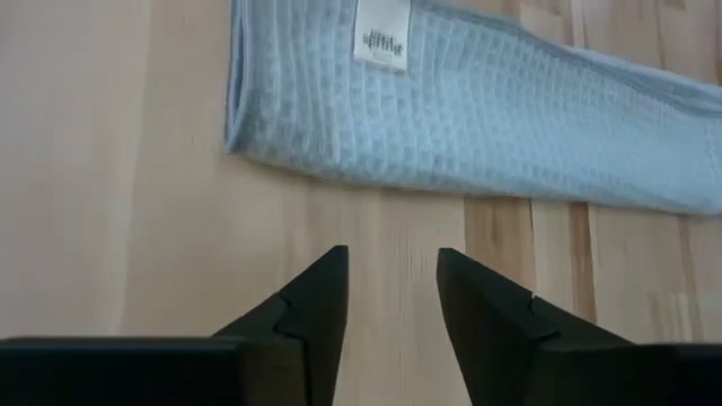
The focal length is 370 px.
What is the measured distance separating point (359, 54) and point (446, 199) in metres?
0.07

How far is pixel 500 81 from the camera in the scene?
17.7 cm

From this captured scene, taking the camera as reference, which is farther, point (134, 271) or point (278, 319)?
point (134, 271)

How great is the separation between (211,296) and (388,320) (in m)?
0.07

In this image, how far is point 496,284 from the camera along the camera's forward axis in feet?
0.26

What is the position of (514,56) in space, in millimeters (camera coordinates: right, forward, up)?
(75, 180, 75)

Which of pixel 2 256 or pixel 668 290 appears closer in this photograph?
pixel 2 256

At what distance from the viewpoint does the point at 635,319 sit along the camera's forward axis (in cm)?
20.6

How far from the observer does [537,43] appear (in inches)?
7.37

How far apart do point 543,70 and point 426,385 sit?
0.546 ft

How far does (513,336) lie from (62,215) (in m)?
0.14

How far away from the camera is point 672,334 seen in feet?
0.71

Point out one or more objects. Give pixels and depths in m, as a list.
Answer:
- white label [381, 33]: 0.152 m
- towel [474, 107]: 0.168 m

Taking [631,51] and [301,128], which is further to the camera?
[631,51]

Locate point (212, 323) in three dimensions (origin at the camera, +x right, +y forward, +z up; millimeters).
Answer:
(-53, 128, -40)

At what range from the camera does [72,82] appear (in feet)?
0.41

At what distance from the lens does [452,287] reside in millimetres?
93

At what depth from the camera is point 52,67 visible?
123 millimetres
